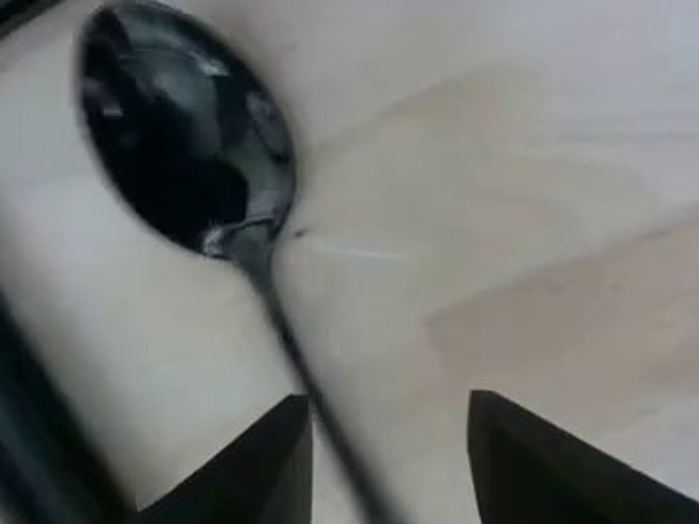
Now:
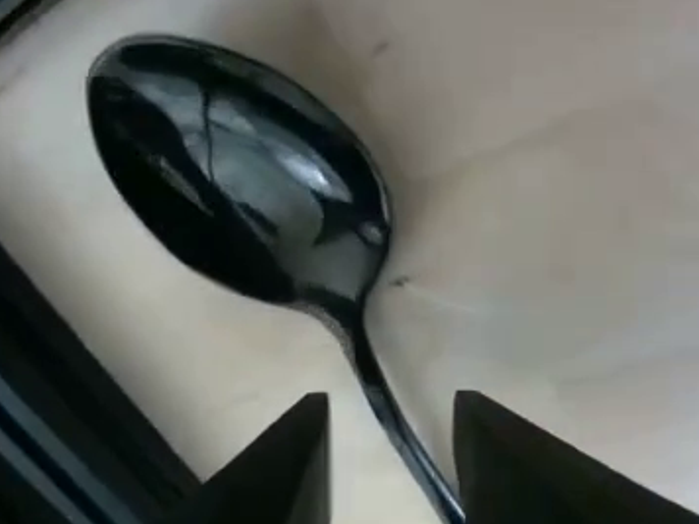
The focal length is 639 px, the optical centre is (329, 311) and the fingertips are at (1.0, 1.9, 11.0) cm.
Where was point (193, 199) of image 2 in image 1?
[151, 142]
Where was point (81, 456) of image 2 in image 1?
[18, 425]
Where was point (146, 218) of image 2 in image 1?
[108, 161]
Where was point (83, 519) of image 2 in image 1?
out of view
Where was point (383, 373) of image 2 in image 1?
[288, 320]
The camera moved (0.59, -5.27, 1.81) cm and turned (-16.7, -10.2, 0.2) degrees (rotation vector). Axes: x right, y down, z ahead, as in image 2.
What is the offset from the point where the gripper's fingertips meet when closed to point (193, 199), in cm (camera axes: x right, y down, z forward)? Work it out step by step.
Match in image 1: (151, 142)
Lens distortion: small
With the camera's turn undone = (151, 142) rotated by (16.7, 10.2, -0.2) degrees = (254, -70)
Parallax in y = -70 - 199 = -269 px
Pixels from centre = -70 - 311 = -381 px
Depth = (focal length * move down - pixels from centre * move ahead) / parallax = (639 * (-5.27) - (-381) * 1.81) / (-269) = (-3367.53 - (-689.61)) / (-269) = -2677.92 / (-269) = 10.0 cm
Right of the camera = (x - centre x) * depth / focal length = (193 - 329) * 10.0 / 639 = -2.1 cm
Down from the camera = (y - centre y) * depth / focal length = (199 - 311) * 10.0 / 639 = -1.8 cm
From the fingertips = (right, down, depth) - fingertips = (-2.1, -1.8, 10.0) - (1.0, 1.9, 11.0) = (-3.1, -3.7, -1.0) cm
Between the fingers? no
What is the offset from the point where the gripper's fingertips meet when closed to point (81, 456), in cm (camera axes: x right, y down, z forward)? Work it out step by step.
Match in image 1: (18, 425)
Lens distortion: small
With the camera's turn undone = (18, 425) rotated by (16.7, 10.2, -0.2) degrees = (151, 236)
Parallax in y = 236 - 456 = -220 px
Pixels from centre = 236 - 311 = -75 px
Depth = (focal length * move down - pixels from centre * move ahead) / parallax = (639 * (-5.27) - (-75) * 1.81) / (-220) = (-3367.53 - (-135.75)) / (-220) = -3231.78 / (-220) = 14.7 cm
Right of the camera = (x - centre x) * depth / focal length = (81 - 329) * 14.7 / 639 = -5.7 cm
Down from the camera = (y - centre y) * depth / focal length = (456 - 311) * 14.7 / 639 = 3.3 cm
From the fingertips = (right, down, depth) - fingertips = (-5.7, 3.3, 14.7) - (1.0, 1.9, 11.0) = (-6.7, 1.4, 3.7) cm
Between the fingers? no
